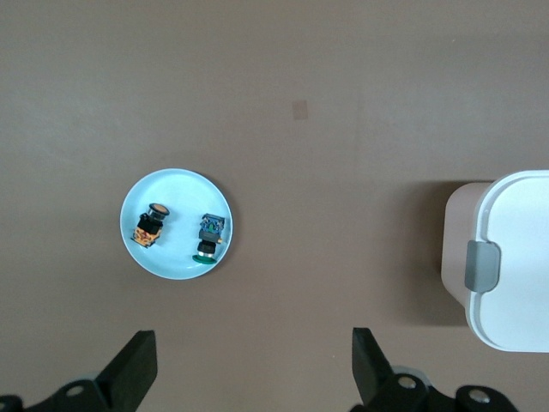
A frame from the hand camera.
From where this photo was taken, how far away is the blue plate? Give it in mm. 552mm.
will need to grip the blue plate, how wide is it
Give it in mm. 183mm.
